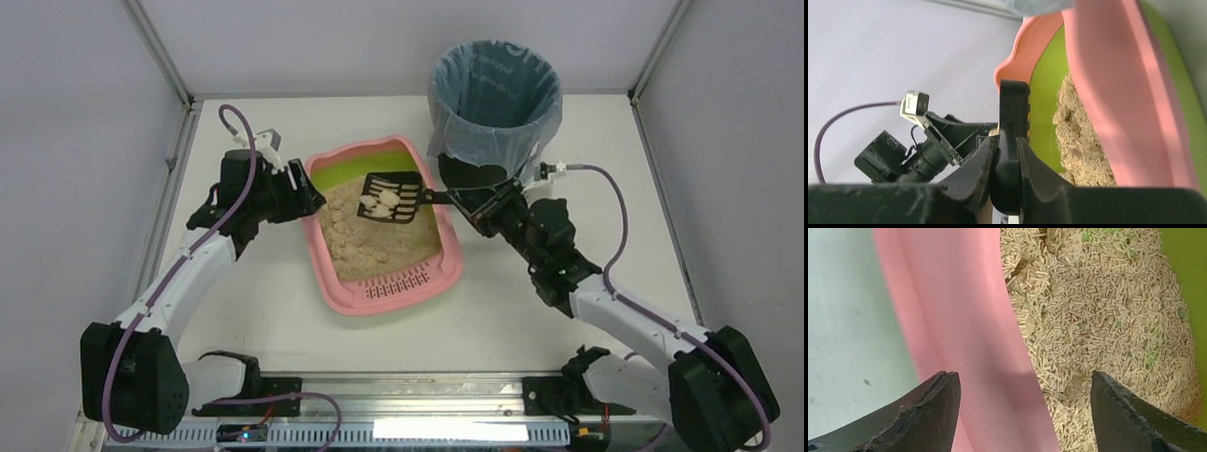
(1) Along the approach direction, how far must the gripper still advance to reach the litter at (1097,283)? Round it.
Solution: That'd be 16 centimeters.
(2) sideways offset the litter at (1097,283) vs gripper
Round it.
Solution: About 6 centimeters to the right.
